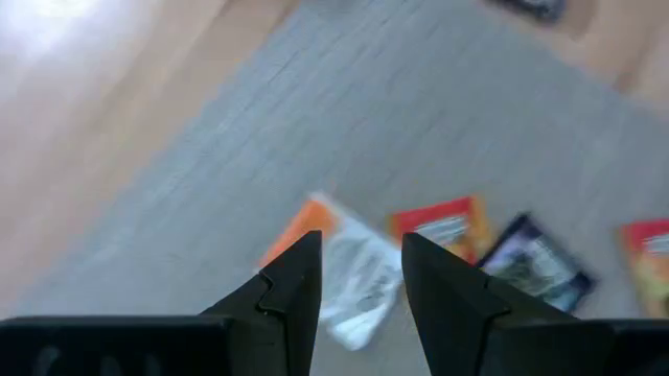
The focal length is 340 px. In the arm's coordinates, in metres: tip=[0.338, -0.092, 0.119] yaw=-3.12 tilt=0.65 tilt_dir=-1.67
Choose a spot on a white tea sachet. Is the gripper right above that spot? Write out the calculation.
White tea sachet: at (355, 276)
Where the gripper would land: (337, 272)
Error right in the image ≈ 0.012 m
Error up in the image ≈ -0.002 m
Image right, in the arm's axes = (cos(yaw), sin(yaw)) = (cos(-3.12), sin(-3.12)) = (-1.000, -0.022)
Image up, in the arm's axes = (-sin(yaw), cos(yaw)) = (0.022, -1.000)
Move = error right × image right + error up × image up = 0.012 × (-1.000, -0.022) + (-0.002) × (0.022, -1.000) = (-0.012, 0.002) m
Target = tip + move = (0.338, -0.092) + (-0.012, 0.002) = (0.326, -0.090) m
Distance to move = √((-0.012)² + 0.002²) = 0.012 m
Lined up (within 0.02 m)? 0.012 < 0.02, so yes
